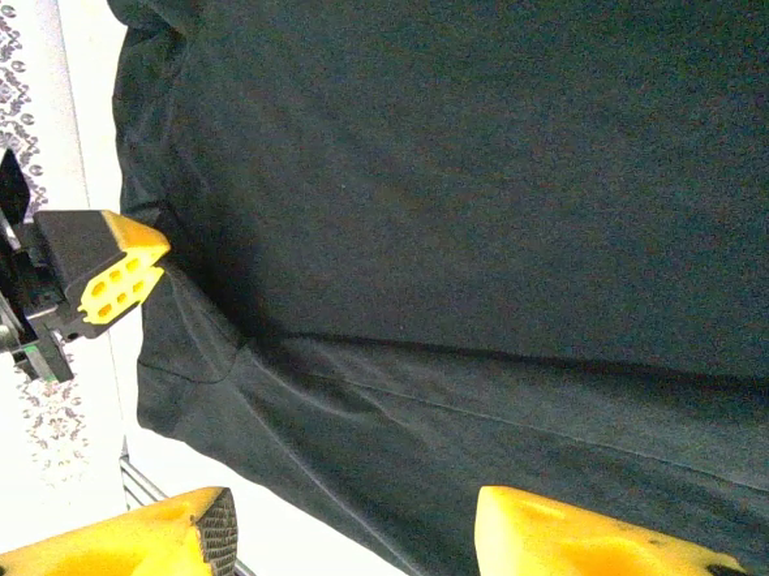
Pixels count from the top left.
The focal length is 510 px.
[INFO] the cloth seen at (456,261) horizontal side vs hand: right
